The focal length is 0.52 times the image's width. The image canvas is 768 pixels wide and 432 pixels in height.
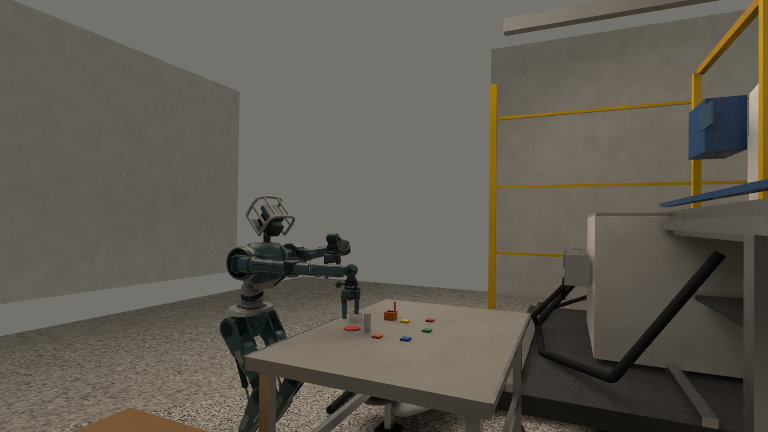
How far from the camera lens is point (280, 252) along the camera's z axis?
7.541ft

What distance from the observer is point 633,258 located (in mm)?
3488

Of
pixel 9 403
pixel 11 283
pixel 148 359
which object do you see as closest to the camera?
pixel 9 403

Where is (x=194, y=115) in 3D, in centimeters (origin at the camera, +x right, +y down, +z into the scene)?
(-447.0, -237.1, 967.4)

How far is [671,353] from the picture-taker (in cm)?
336.6

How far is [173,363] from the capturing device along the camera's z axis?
153.00 inches

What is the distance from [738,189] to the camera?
2.247 metres

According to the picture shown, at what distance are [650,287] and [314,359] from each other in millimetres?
3128

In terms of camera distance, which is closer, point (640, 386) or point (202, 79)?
point (640, 386)

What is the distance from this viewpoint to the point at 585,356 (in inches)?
148.47

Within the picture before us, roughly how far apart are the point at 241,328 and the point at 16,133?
273.28 inches

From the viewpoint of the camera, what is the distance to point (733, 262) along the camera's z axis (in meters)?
3.211

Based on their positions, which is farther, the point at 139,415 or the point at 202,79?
the point at 202,79

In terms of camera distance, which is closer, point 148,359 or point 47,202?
point 148,359

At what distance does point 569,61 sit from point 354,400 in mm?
7425

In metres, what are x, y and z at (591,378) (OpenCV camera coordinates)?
(1.636, 1.281, 3.234)

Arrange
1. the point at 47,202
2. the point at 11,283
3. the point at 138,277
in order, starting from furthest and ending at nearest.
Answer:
the point at 138,277
the point at 47,202
the point at 11,283

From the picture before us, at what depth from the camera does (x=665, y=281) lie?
3392mm

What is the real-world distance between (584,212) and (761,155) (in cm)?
467.0

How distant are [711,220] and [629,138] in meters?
5.621

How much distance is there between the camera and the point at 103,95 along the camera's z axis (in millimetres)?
7781

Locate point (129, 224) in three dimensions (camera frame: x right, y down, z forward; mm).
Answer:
(-5126, 171, 8261)

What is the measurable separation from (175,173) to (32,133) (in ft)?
8.953
